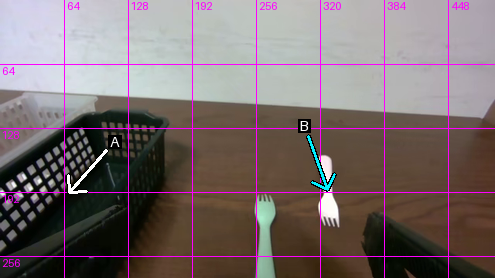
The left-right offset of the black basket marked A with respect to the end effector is two hundred twenty-seven millimetres left.
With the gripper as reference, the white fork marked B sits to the right.
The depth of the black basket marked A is three hundred twenty-one millimetres.
